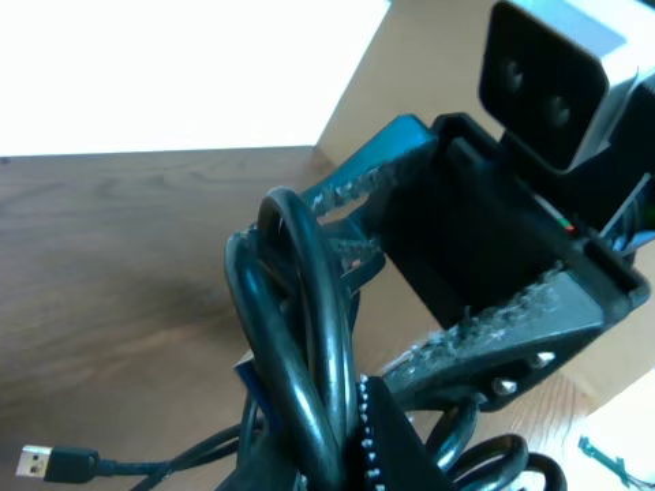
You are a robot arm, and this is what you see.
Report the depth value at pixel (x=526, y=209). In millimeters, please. About 153 millimetres
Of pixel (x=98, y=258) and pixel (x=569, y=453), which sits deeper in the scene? Pixel (x=569, y=453)
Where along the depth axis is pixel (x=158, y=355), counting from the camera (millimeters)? About 480 millimetres
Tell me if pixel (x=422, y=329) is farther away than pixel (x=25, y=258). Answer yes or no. Yes
